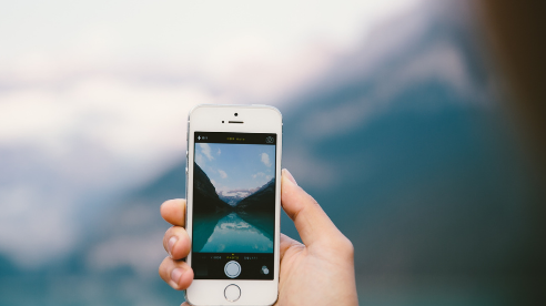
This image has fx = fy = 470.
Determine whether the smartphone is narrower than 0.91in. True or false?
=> false
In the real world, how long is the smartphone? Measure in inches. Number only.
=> 4.8
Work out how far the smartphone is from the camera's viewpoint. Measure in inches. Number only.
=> 11.3
